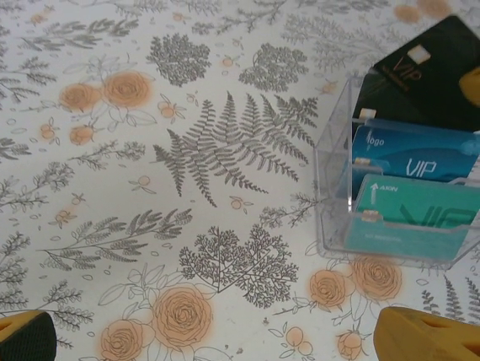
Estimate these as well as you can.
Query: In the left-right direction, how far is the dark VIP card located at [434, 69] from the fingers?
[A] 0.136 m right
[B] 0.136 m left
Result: [A] 0.136 m right
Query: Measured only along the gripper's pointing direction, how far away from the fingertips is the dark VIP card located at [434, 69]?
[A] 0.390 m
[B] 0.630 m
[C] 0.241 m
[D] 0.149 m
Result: [D] 0.149 m
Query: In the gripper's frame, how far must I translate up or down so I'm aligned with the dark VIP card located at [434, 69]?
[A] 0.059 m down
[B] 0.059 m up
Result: [B] 0.059 m up
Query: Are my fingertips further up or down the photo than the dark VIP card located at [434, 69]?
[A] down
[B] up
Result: [A] down
